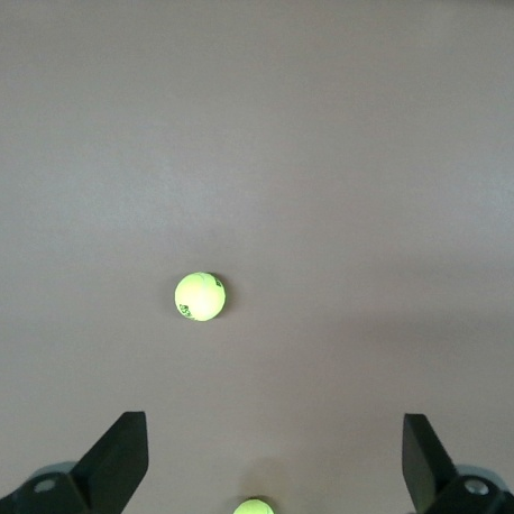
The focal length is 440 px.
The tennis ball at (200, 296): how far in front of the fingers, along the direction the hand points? Roughly 42.9 centimeters ahead of the tips.
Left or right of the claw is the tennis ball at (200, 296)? Left, no doubt.
